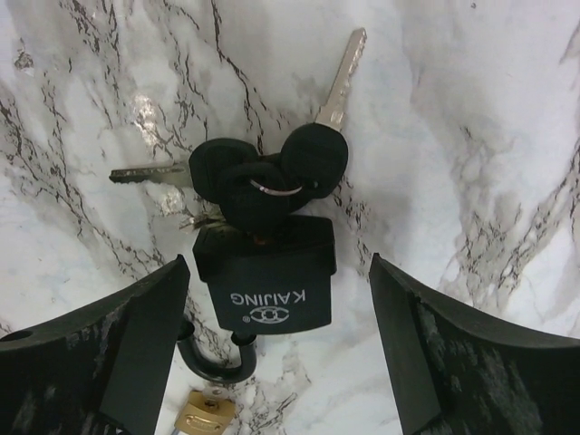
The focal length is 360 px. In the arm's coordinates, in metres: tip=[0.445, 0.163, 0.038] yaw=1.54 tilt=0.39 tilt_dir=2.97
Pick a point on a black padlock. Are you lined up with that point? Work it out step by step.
Black padlock: at (268, 285)
Where the gripper would land: (277, 266)
Offset right in the picture ~ -0.004 m
Offset up in the picture ~ -0.003 m
Picture right, in the arm's axes = (cos(yaw), sin(yaw)) = (cos(1.54), sin(1.54)) = (0.031, 1.000)
Picture up, in the arm's axes = (-sin(yaw), cos(yaw)) = (-1.000, 0.031)
Move = offset right * picture right + offset up * picture up = -0.004 * (0.031, 1.000) + (-0.003) * (-1.000, 0.031) = (0.003, -0.004) m
Goal = tip + move = (0.445, 0.163) + (0.003, -0.004) = (0.448, 0.159) m
Distance to move = sqrt(0.003**2 + (-0.004)**2) = 0.005 m
Lined up (within 0.02 m)? 0.005 < 0.02, so yes
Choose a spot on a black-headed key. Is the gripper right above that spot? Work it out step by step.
Black-headed key: at (314, 149)
Where the gripper would land: (277, 266)
Offset right in the picture ~ 0.016 m
Offset up in the picture ~ 0.048 m
Picture right, in the arm's axes = (cos(yaw), sin(yaw)) = (cos(1.54), sin(1.54)) = (0.031, 1.000)
Picture up, in the arm's axes = (-sin(yaw), cos(yaw)) = (-1.000, 0.031)
Move = offset right * picture right + offset up * picture up = 0.016 * (0.031, 1.000) + 0.048 * (-1.000, 0.031) = (-0.048, 0.017) m
Goal = tip + move = (0.445, 0.163) + (-0.048, 0.017) = (0.397, 0.180) m
Distance to move = sqrt((-0.048)**2 + 0.017**2) = 0.051 m
Lined up (within 0.02 m)? 0.051 >= 0.02, so no
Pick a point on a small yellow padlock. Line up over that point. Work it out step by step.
Small yellow padlock: at (206, 414)
Where the gripper would land: (277, 266)
Offset right in the picture ~ -0.046 m
Offset up in the picture ~ -0.112 m
Picture right, in the arm's axes = (cos(yaw), sin(yaw)) = (cos(1.54), sin(1.54)) = (0.031, 1.000)
Picture up, in the arm's axes = (-sin(yaw), cos(yaw)) = (-1.000, 0.031)
Move = offset right * picture right + offset up * picture up = -0.046 * (0.031, 1.000) + (-0.112) * (-1.000, 0.031) = (0.111, -0.049) m
Goal = tip + move = (0.445, 0.163) + (0.111, -0.049) = (0.556, 0.114) m
Distance to move = sqrt(0.111**2 + (-0.049)**2) = 0.121 m
Lined up to begin with (within 0.02 m)? 0.121 >= 0.02, so no
